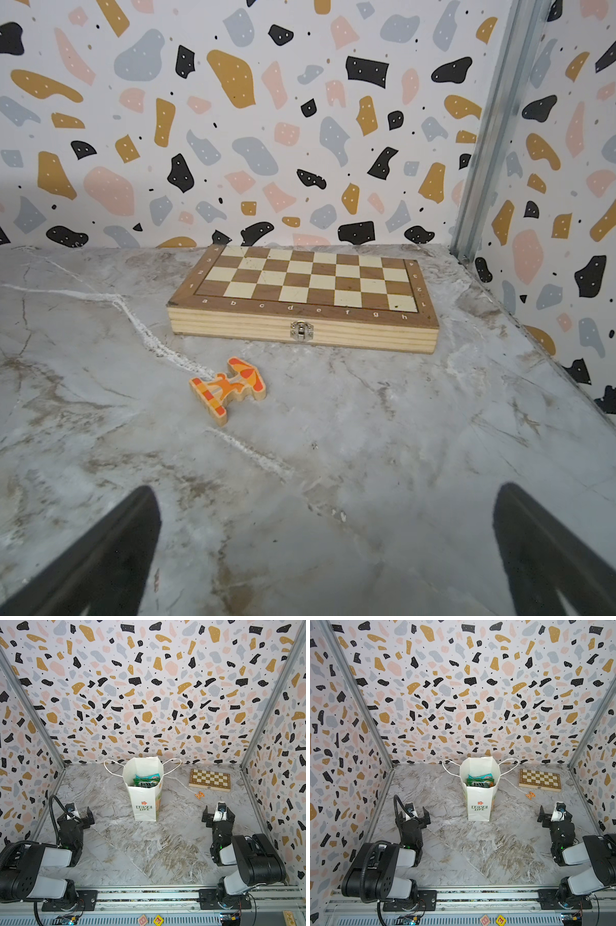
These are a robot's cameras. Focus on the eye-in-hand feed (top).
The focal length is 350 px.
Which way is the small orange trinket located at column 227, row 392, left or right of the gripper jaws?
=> Left.
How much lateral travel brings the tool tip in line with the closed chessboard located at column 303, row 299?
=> Left: 1.9 centimetres.
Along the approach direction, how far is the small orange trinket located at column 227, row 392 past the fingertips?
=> About 14.0 centimetres.
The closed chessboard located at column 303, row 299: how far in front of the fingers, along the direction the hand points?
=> About 22.6 centimetres.
